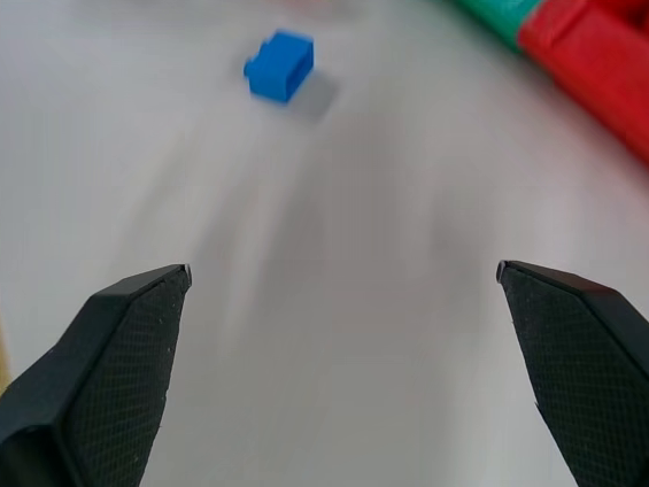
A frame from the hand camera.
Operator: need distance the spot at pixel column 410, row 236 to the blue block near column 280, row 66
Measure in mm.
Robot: 94 mm
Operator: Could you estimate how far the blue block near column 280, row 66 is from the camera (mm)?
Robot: 198 mm
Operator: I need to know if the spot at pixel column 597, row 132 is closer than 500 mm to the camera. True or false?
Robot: True
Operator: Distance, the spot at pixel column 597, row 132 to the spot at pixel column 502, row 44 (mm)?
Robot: 67 mm
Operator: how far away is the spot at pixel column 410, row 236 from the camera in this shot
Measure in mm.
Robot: 180 mm
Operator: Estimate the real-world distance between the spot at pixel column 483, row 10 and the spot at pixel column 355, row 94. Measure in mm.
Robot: 70 mm
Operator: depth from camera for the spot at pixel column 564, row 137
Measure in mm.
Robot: 204 mm
